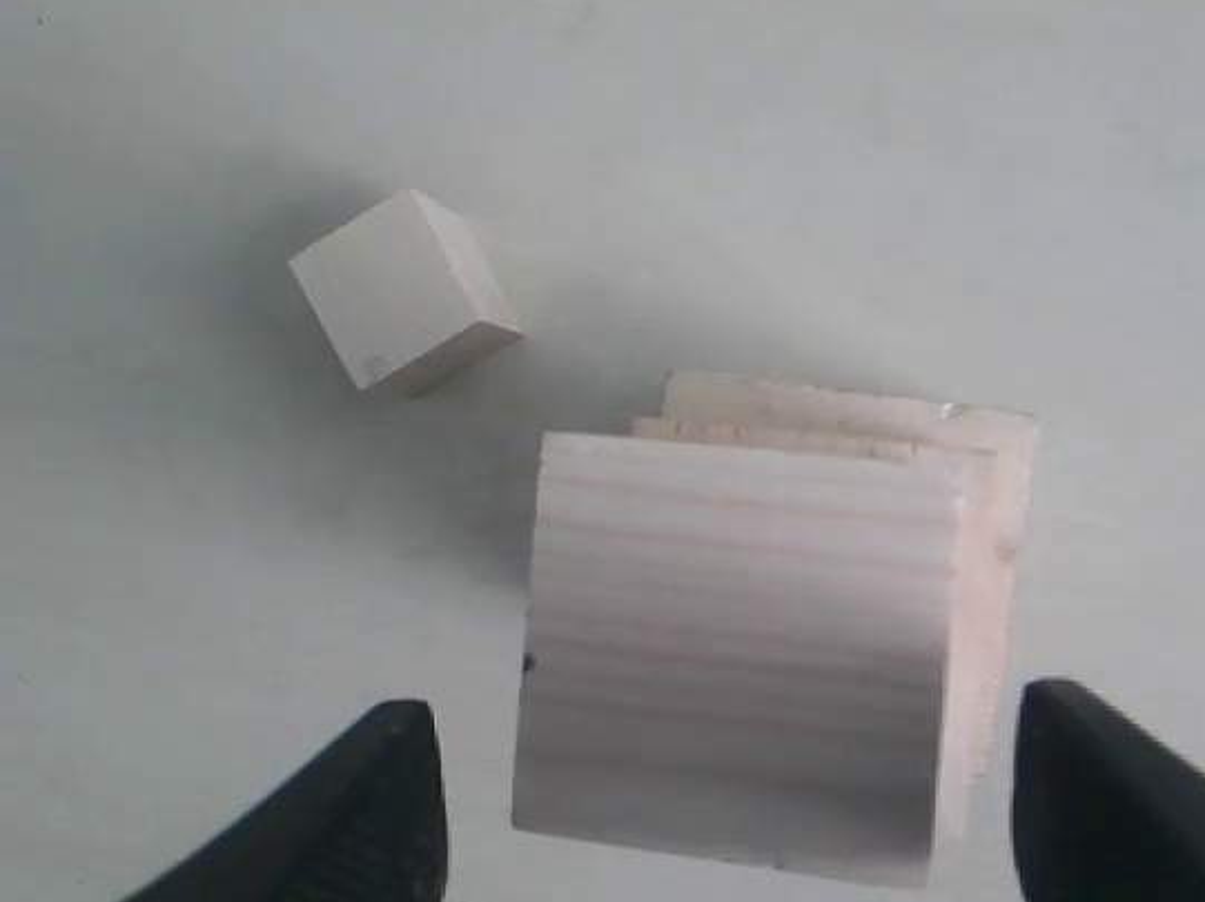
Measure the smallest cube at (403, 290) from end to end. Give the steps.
Actual span ~ 5.0 cm
Endpoints: (361, 214), (450, 376)
Span in pixels = sqrt((450 - 361)**2 + (376 - 214)**2) = 185 px
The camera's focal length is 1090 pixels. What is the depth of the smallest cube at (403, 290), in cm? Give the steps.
Depth = focal length * actual span / span in pixels = 1090 * 5.0 / 185 = 29.5 cm
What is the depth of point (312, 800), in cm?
9.4
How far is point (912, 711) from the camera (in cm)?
12.9
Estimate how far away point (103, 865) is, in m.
0.35
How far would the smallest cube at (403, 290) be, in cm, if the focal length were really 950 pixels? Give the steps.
Depth = focal length * actual span / span in pixels = 950 * 5.0 / 185 = 25.7 cm
